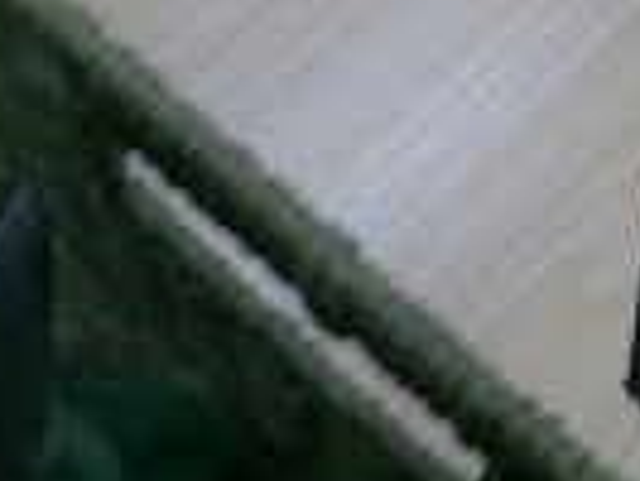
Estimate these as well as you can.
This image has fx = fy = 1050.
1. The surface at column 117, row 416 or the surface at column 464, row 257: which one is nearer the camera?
The surface at column 117, row 416
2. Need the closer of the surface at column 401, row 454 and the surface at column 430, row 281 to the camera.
The surface at column 401, row 454
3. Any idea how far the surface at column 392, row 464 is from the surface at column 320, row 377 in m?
About 0.019 m
